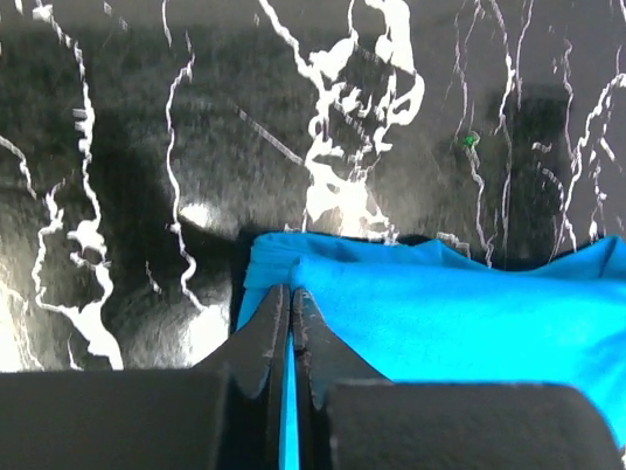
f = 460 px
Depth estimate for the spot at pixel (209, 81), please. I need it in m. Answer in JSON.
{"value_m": 0.156}
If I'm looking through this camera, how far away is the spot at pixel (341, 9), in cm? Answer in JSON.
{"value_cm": 17.2}
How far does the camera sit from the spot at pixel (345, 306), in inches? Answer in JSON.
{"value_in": 7.1}
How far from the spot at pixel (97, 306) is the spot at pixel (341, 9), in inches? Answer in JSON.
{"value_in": 5.5}
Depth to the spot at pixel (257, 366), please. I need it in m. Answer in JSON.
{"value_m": 0.083}
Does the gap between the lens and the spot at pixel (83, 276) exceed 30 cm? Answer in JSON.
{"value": false}
